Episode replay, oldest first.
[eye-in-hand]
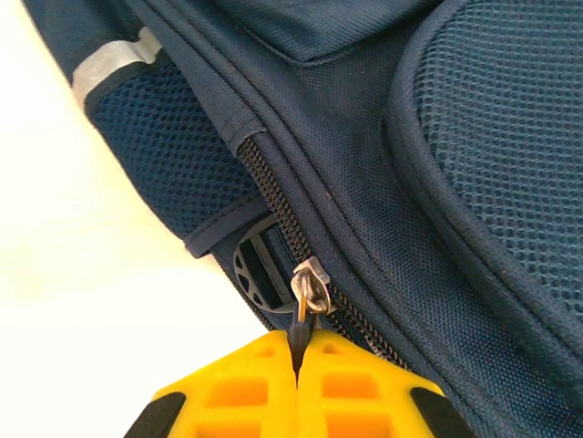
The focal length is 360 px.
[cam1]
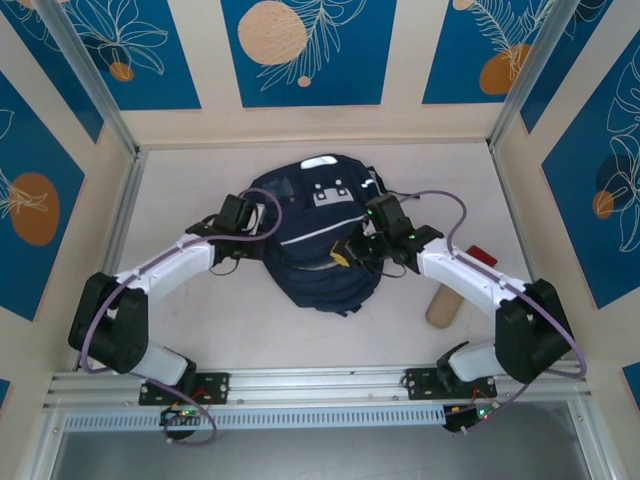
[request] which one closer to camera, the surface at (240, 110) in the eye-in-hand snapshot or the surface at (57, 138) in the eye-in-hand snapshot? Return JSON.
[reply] {"result": "surface at (240, 110) in the eye-in-hand snapshot"}
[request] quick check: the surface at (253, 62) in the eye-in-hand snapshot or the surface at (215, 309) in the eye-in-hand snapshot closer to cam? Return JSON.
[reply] {"result": "surface at (253, 62) in the eye-in-hand snapshot"}
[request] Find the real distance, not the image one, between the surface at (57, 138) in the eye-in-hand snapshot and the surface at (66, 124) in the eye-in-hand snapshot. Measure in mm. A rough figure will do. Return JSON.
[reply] {"result_mm": 7}
